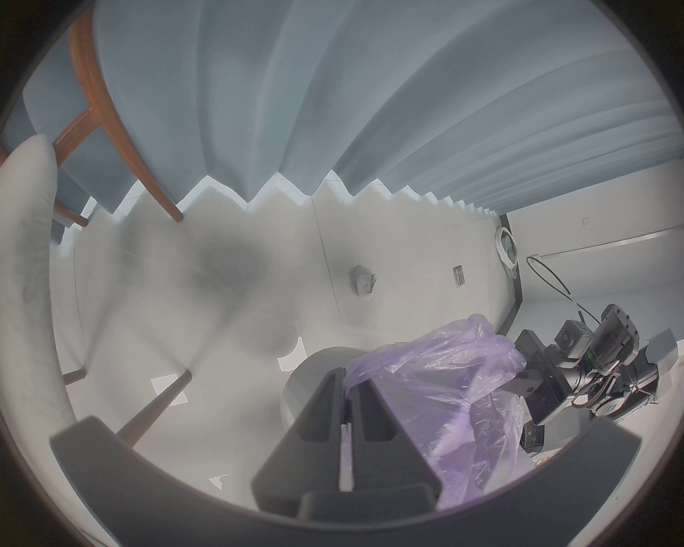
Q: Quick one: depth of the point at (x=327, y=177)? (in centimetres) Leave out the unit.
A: 61.3
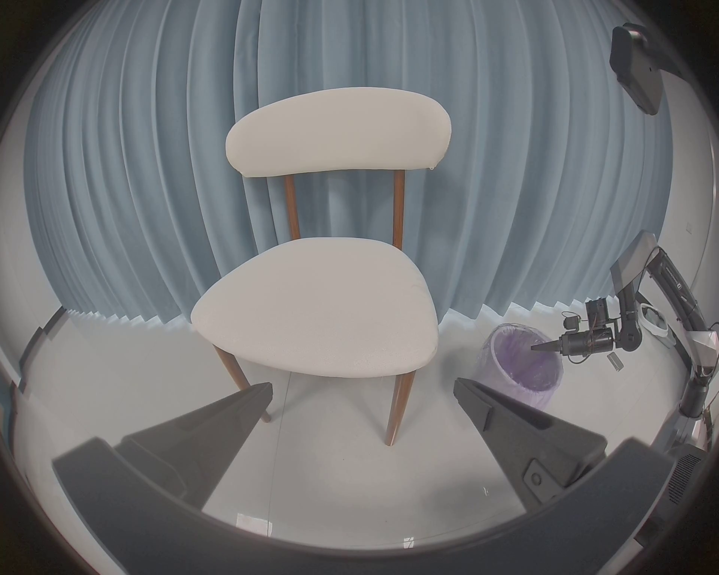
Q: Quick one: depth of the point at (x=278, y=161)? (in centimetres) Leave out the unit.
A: 35.2
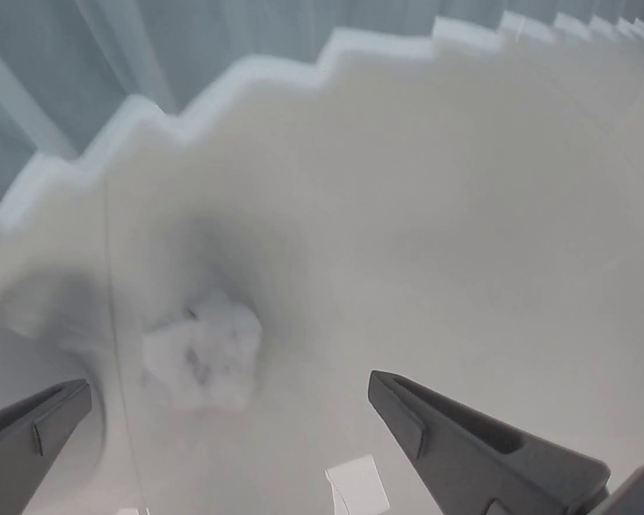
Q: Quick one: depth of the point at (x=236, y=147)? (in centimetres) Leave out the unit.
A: 37.0
